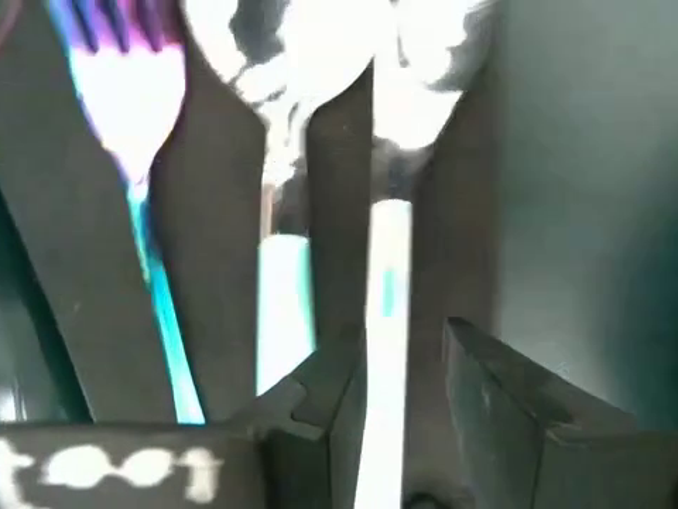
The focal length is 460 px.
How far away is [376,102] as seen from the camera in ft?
0.327

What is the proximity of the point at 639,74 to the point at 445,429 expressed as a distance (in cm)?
11.1

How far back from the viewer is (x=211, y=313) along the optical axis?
0.132 m

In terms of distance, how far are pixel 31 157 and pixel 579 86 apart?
0.448 feet

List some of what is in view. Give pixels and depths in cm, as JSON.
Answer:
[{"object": "knife", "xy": [387, 269], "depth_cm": 11.3}]

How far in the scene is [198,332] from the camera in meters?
0.135

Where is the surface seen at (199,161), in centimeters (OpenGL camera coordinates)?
(-3.4, 2.3, -11.5)

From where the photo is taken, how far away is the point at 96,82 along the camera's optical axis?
11.0cm

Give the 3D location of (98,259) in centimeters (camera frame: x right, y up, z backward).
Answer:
(-6.6, -0.1, -12.9)

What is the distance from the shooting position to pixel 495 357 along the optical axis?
0.080 meters

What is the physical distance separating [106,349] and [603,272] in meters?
0.146

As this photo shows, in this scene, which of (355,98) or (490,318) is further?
(490,318)

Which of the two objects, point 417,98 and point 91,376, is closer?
point 417,98

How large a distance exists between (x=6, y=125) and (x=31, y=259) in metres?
0.035

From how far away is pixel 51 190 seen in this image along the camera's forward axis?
122 mm

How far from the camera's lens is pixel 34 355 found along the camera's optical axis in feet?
0.441

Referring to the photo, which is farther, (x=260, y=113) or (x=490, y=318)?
(x=490, y=318)

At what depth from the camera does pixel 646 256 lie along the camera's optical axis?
0.390 ft
